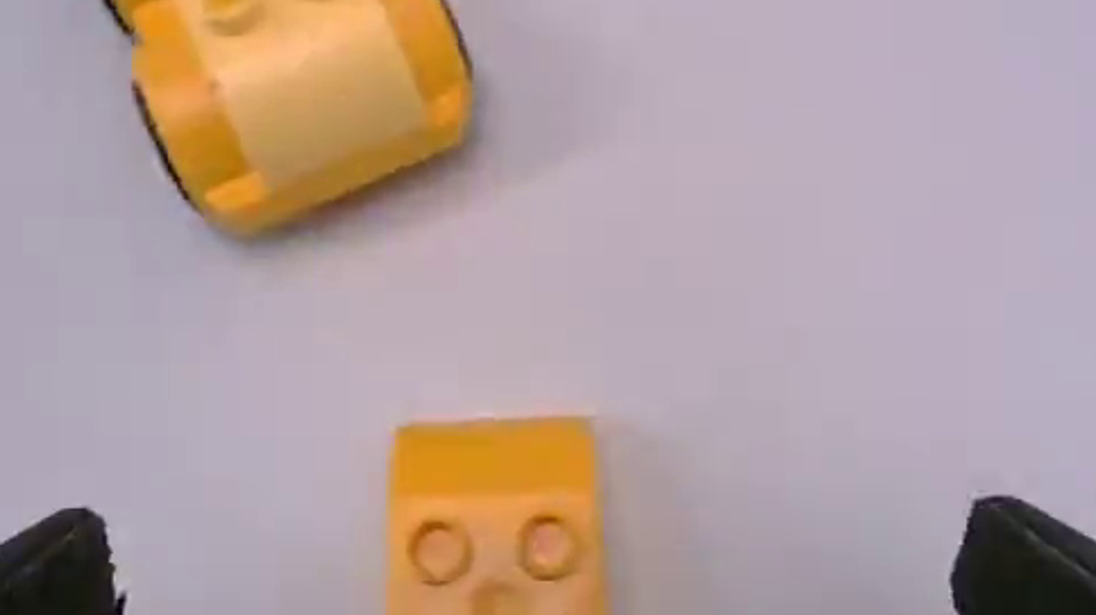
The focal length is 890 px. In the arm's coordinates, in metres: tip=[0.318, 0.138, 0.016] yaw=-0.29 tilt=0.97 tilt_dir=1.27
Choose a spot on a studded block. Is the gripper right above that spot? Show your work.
Studded block: pixel (498, 593)
Spot straight below the gripper: (538, 595)
Error right in the picture ≈ -0.005 m
Error up in the picture ≈ 0.000 m
Picture right, in the arm's axes = (cos(yaw), sin(yaw)) = (cos(-0.29), sin(-0.29)) = (0.958, -0.286)
Picture up, in the arm's axes = (-sin(yaw), cos(yaw)) = (0.286, 0.958)
Move = error right × picture right + error up × picture up = -0.005 × (0.958, -0.286) + 0.000 × (0.286, 0.958) = (-0.005, 0.001) m
Target = tip + move = (0.318, 0.138) + (-0.005, 0.001) = (0.313, 0.139) m
Distance to move = √((-0.005)² + 0.001²) = 0.005 m
Lined up (within 0.02 m)? 0.005 < 0.02, so yes
